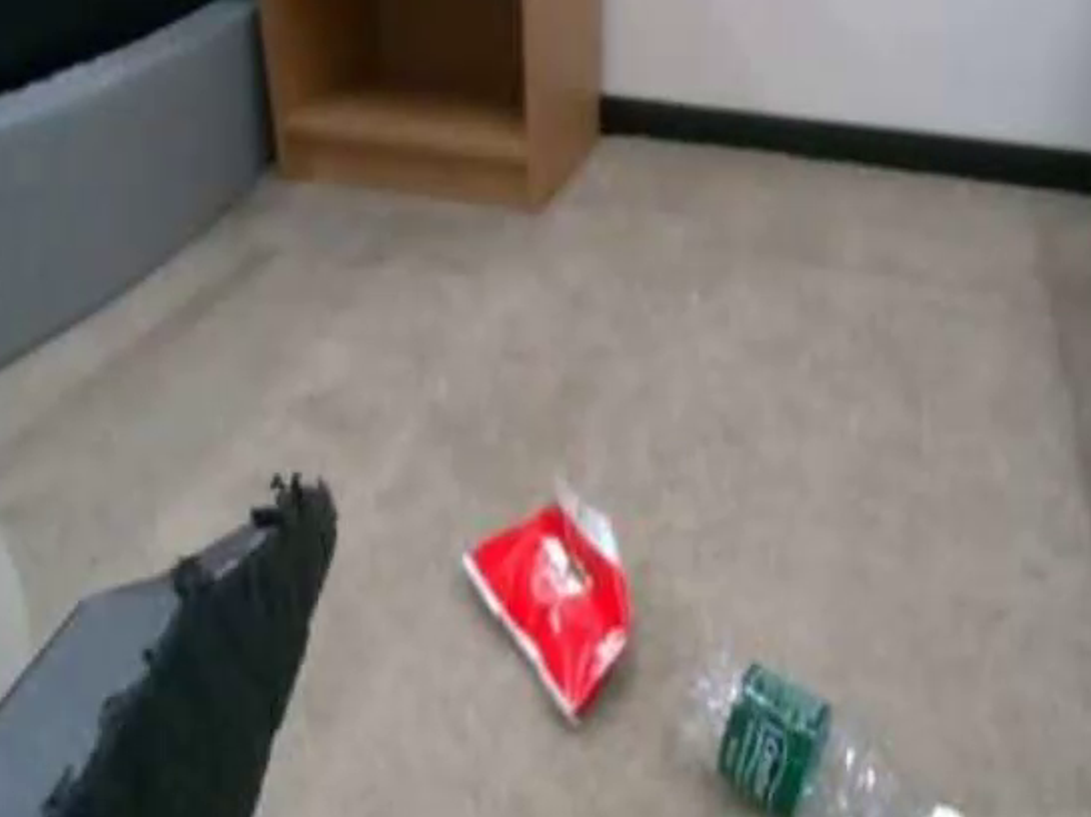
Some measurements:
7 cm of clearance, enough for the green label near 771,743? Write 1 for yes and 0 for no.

1

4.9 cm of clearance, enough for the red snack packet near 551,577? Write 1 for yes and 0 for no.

0

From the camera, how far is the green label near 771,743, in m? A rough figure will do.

~0.59 m

